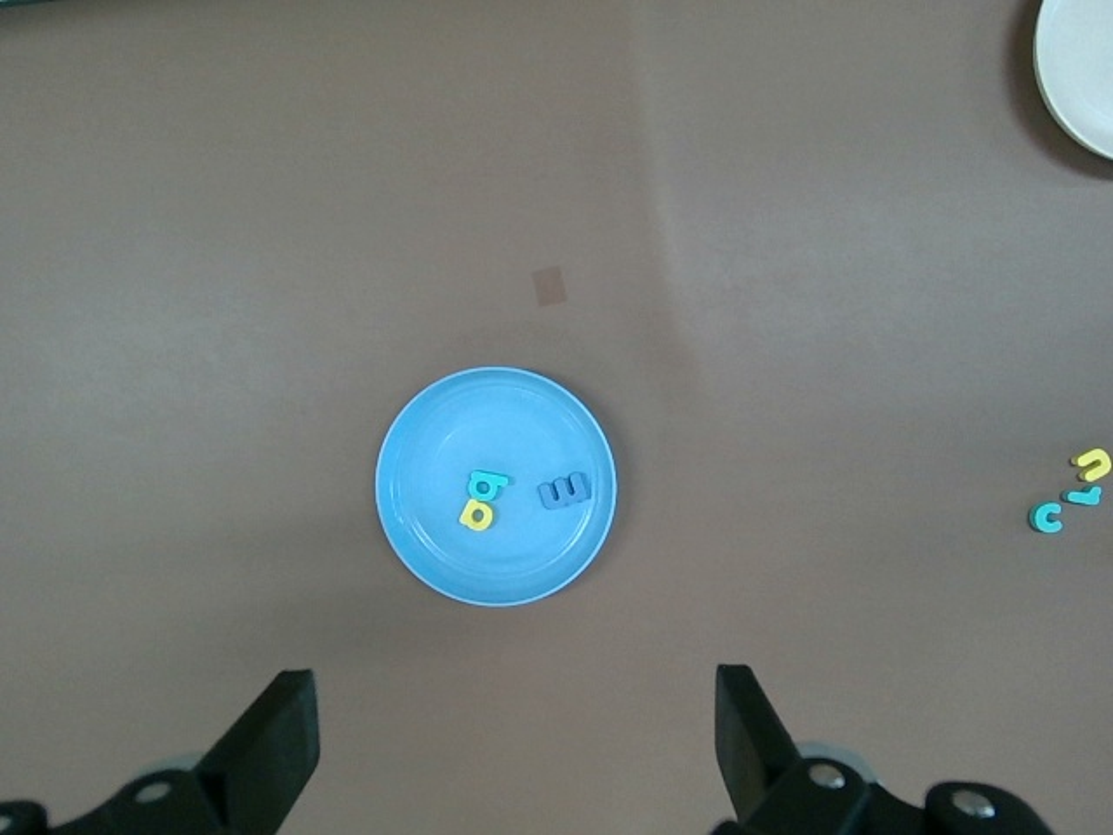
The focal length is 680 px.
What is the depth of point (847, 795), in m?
0.10
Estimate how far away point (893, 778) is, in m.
0.58
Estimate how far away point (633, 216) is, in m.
0.55
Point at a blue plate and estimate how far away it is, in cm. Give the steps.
Location: (493, 543)
Edges: (376, 487), (616, 487)
Apparent span = 616 - 376 = 240 px
True span ≈ 19.7 cm
Depth = focal length · true span / apparent span = 680 · 19.7 / 240 = 55.8 cm
